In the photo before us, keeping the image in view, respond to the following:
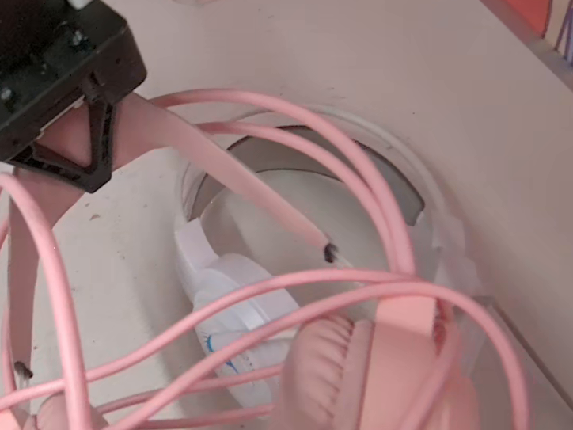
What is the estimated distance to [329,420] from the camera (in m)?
0.145

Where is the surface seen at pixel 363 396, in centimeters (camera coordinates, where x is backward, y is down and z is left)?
(-14.6, 4.1, -1.6)

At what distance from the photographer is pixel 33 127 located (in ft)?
0.555

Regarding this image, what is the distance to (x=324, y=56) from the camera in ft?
1.713

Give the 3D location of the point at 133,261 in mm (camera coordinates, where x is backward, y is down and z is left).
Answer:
(-389, 33, 113)

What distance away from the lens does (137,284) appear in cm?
38.2

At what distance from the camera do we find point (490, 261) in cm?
45.2

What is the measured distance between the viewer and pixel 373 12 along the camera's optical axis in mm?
559

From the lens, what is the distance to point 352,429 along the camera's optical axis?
0.466 feet

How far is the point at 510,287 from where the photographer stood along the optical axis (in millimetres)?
445

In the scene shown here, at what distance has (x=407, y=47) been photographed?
1.784ft

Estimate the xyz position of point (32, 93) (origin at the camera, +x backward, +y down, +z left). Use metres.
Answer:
(-0.167, -0.040, 0.086)
